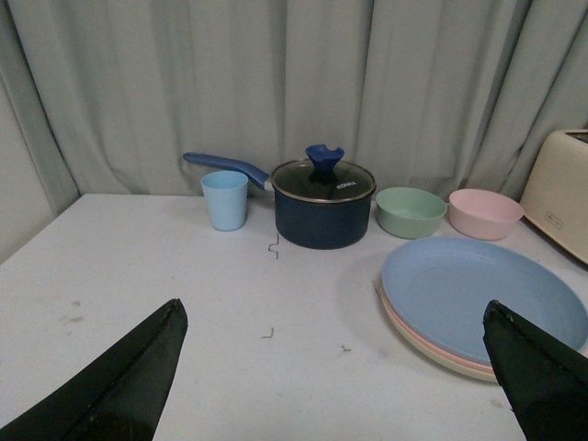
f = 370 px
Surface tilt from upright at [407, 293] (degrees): 65 deg
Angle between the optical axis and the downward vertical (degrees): 60 deg
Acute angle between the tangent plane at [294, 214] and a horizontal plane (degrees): 84 deg
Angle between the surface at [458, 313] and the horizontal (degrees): 0 deg
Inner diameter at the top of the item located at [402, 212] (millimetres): 110 millimeters
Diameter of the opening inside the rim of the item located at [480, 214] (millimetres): 108 millimeters
